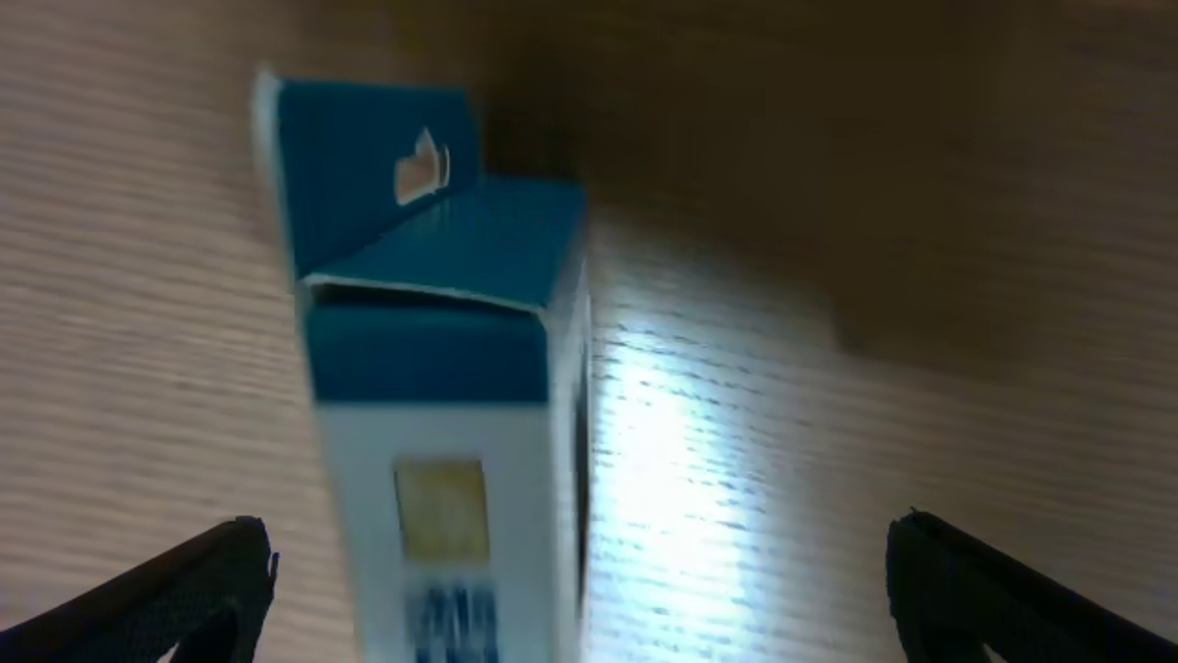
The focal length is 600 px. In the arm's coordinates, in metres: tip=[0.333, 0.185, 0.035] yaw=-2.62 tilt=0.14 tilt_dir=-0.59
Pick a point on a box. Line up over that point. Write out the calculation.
Box: pixel (442, 369)
Where the gripper would land: (601, 416)
Gap right in the picture ≈ -0.009 m
Gap up in the picture ≈ 0.044 m
Picture right, in the arm's axes = (cos(yaw), sin(yaw)) = (cos(-2.62), sin(-2.62)) = (-0.867, -0.498)
Picture up, in the arm's axes = (-sin(yaw), cos(yaw)) = (0.498, -0.867)
Move = gap right × picture right + gap up × picture up = -0.009 × (-0.867, -0.498) + 0.044 × (0.498, -0.867) = (0.030, -0.034) m
New position = tip + move = (0.333, 0.185) + (0.030, -0.034) = (0.363, 0.151) m
Length of the move = √(0.030² + (-0.034)²) = 0.045 m
Lined up before moving (within 0.02 m)? 0.045 ≥ 0.02, so no
